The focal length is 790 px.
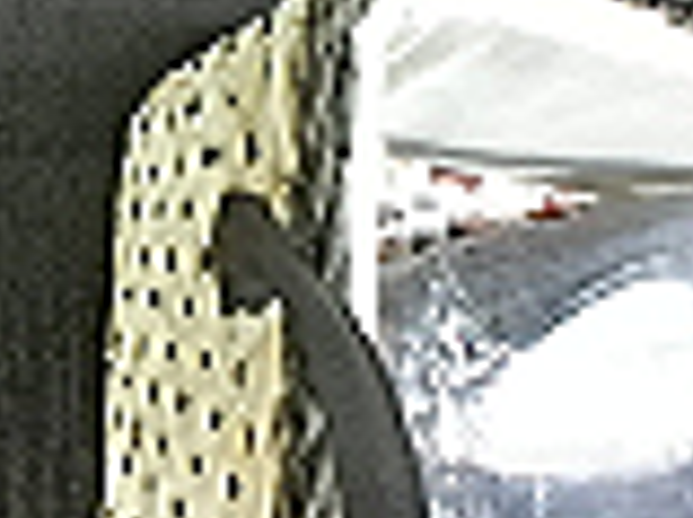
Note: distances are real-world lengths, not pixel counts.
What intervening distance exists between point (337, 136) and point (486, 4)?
55 mm

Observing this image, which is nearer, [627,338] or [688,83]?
[688,83]

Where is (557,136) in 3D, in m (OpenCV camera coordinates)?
(0.076, -0.046, 0.316)

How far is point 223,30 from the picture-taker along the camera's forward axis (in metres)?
0.350

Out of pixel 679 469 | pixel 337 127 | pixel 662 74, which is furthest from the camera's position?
pixel 679 469

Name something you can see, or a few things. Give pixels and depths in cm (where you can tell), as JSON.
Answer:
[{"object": "black loop handle", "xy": [346, 417]}, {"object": "basket", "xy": [197, 373], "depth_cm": 22.7}]

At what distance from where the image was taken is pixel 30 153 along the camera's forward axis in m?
0.305

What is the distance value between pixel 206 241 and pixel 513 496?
0.166m

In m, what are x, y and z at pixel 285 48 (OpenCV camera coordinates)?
(-0.015, -0.050, 0.190)

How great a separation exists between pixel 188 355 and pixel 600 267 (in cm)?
18.5

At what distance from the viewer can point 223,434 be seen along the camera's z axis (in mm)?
207

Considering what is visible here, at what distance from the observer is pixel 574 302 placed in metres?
0.336

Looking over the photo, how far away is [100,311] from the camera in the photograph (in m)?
0.317

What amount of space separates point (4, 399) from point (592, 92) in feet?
0.784

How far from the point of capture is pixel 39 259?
306 mm

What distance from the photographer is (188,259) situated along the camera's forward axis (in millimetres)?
240

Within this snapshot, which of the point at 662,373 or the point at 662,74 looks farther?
the point at 662,373

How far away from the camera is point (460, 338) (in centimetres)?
30.5
